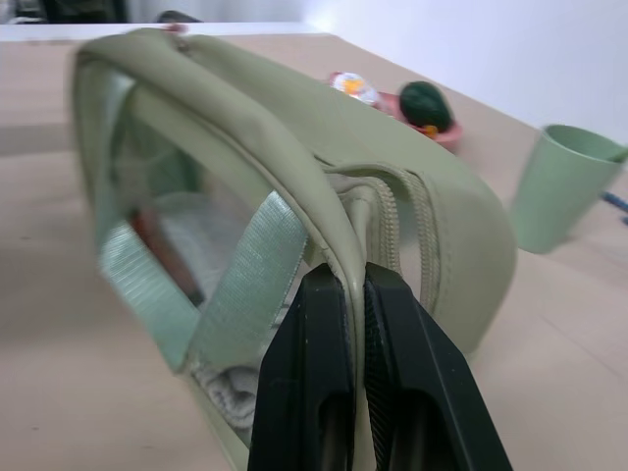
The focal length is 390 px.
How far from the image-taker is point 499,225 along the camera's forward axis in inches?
4.95

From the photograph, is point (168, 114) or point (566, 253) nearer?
point (168, 114)

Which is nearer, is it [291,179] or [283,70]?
[291,179]

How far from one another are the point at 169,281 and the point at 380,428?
13.5cm

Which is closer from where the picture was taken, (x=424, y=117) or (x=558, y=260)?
(x=558, y=260)

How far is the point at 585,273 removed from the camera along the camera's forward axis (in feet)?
1.17

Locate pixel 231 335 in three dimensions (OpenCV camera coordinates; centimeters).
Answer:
(-2.5, 3.2, 12.3)

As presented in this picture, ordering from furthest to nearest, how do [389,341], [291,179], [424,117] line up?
[424,117] → [291,179] → [389,341]

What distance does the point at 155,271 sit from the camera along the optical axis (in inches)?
7.26

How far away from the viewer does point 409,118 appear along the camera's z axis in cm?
55.5

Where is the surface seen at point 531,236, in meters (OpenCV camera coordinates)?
(0.209, 0.004, 0.365)

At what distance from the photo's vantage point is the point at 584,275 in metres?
0.35

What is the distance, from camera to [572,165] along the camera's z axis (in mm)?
313

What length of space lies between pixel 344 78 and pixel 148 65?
403 millimetres

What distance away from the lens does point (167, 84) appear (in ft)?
0.47

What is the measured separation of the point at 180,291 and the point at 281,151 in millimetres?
96

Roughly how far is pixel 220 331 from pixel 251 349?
0.038 feet

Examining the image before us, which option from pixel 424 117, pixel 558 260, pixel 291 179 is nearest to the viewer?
pixel 291 179

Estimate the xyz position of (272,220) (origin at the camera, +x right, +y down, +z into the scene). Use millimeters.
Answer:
(-10, -3, 104)

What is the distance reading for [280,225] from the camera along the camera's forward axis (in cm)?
10.3

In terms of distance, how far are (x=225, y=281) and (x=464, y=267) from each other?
73mm

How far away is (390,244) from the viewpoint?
106 millimetres

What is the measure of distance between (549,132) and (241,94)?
1.074 feet
